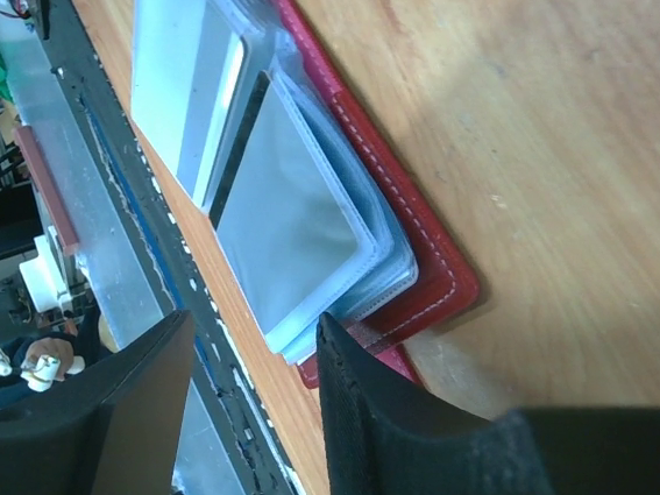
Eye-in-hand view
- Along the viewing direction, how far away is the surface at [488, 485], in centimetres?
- 3.7 centimeters
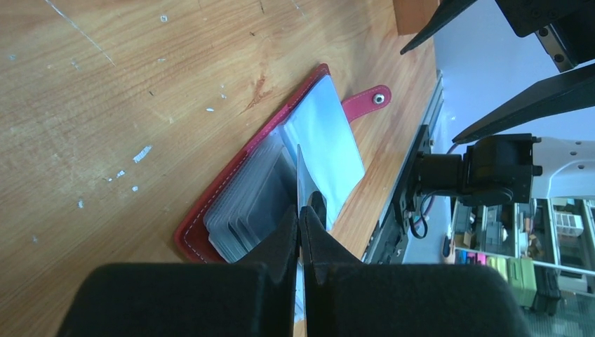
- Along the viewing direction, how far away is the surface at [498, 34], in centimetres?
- 57.3 centimeters
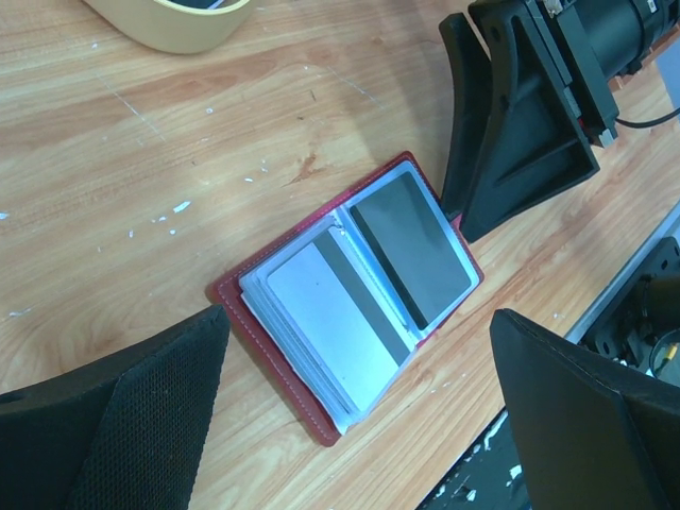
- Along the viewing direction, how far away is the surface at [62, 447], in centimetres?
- 7.0 centimeters
